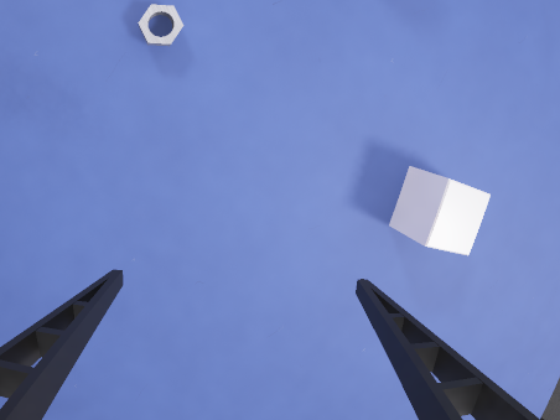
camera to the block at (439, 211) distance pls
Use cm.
around 22.4 cm

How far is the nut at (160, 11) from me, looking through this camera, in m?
around 0.175 m

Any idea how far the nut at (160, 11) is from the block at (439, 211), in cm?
around 18.2 cm

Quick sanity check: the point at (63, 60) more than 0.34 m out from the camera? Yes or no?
no

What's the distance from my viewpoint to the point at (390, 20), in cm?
around 22.5 cm

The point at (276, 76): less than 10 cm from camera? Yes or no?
no

